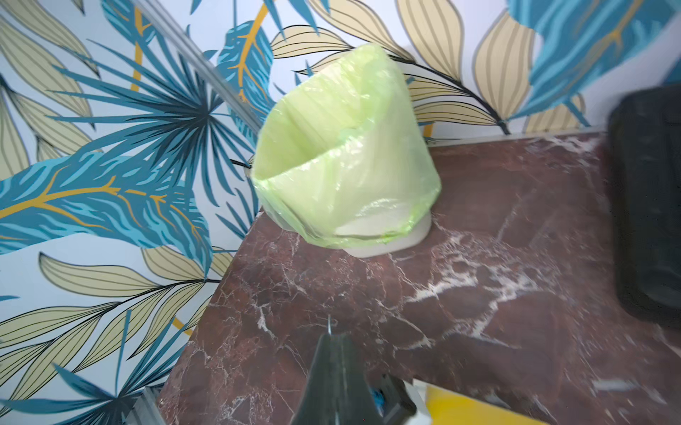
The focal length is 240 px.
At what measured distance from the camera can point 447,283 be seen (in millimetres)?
381

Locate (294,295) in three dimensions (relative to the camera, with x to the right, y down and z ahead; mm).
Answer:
(-87, 178, 523)

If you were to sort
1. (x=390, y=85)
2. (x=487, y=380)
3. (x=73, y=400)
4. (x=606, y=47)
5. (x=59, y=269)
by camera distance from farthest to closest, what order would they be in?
(x=73, y=400) > (x=59, y=269) > (x=606, y=47) > (x=487, y=380) > (x=390, y=85)

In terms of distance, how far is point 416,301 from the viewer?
39.1cm

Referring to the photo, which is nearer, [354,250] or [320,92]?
[320,92]

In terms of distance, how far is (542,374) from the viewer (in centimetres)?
28.0

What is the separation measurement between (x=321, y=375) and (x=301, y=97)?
42.0 cm

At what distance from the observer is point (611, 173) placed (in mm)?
345

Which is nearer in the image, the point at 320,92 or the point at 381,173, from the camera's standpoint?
the point at 381,173

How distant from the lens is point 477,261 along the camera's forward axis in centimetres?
37.6

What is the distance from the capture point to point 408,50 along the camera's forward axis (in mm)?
431

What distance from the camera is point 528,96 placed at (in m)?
0.413

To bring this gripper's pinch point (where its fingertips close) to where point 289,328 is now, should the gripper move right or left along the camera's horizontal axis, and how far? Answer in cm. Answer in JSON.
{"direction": "left", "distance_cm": 9.2}

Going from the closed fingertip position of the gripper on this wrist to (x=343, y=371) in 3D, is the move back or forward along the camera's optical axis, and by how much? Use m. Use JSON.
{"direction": "back", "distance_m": 0.023}

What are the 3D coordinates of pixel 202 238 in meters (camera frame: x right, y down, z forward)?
(-0.384, 0.081, 0.694)

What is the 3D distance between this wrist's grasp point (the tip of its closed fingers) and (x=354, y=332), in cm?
35.6

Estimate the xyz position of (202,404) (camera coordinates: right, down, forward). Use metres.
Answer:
(-0.276, 0.382, 0.499)

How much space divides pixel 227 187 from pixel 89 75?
0.363 metres

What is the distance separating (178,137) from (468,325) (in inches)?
29.35

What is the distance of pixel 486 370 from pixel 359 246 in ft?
0.724

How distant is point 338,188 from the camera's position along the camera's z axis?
273mm

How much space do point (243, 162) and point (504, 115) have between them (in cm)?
70.3

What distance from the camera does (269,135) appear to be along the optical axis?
1.274 feet

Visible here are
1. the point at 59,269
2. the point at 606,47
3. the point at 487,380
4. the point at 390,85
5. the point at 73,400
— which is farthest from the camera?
the point at 73,400

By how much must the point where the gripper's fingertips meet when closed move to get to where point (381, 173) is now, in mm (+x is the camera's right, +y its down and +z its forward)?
(50, -86, 167)

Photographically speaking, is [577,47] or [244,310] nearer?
[577,47]

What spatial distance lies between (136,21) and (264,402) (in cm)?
80.8
